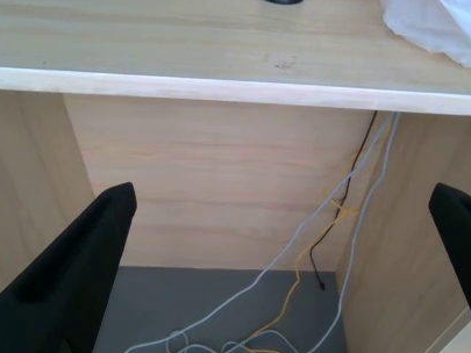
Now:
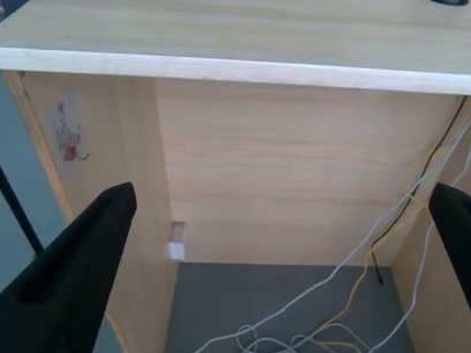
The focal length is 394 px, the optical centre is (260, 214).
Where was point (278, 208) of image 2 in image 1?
[208, 212]
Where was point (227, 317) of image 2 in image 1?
[159, 322]
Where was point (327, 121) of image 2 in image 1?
[241, 124]
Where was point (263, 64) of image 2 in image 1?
out of view
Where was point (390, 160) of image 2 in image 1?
[314, 164]
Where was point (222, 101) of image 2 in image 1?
[130, 103]
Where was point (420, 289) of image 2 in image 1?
[353, 297]
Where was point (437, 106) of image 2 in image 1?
[353, 113]
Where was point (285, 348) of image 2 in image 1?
out of view
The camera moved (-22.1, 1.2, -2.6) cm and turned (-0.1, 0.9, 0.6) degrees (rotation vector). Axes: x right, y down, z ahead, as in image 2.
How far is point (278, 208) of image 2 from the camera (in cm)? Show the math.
Match in image 1: (208, 212)
Lens distortion: small
With the camera's turn undone = (208, 212) rotated by (0.1, -0.9, -0.6) degrees = (202, 212)
Shift in x = 202 − 278 = -76 px
Pixels from centre = 202 − 260 = -58 px
Depth = (focal length × move right − pixels from centre × move ahead) / shift = (394 × (-22.1) − (-58) × (-2.6)) / (-76) = (-8707.4 − 150.8) / (-76) = -8858.2 / (-76) = 116.6 cm
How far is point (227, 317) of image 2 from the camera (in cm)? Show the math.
Match in image 1: (159, 322)
Lens distortion: small
With the camera's turn undone = (159, 322) rotated by (0.1, -0.9, -0.6) degrees = (154, 323)
Shift in x = 154 − 227 = -73 px
Pixels from centre = 154 − 260 = -106 px
Depth = (focal length × move right − pixels from centre × move ahead) / shift = (394 × (-22.1) − (-106) × (-2.6)) / (-73) = (-8707.4 − 275.6) / (-73) = -8983 / (-73) = 123.1 cm
